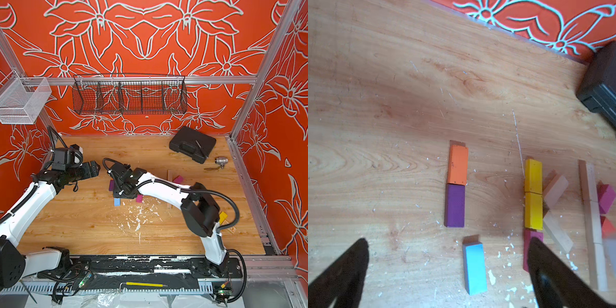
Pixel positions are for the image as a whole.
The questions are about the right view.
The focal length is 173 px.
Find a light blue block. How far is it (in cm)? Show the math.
Pixel: (474, 267)
Opposite edges: (463, 269), (485, 267)
Apparent size = √((485 - 463)² + (269 - 267)²) = 22 px
True size ≈ 3.3 cm
Depth = focal length · true size / apparent size = 173 · 3.3 / 22 = 25.9 cm
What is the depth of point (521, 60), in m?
0.41
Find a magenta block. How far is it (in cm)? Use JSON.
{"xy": [605, 197], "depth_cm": 37.7}
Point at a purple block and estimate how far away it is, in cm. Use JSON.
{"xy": [455, 205], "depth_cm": 26.8}
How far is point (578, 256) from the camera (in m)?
0.34
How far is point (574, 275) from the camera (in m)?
0.07
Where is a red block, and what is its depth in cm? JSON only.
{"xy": [606, 227], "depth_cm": 35.9}
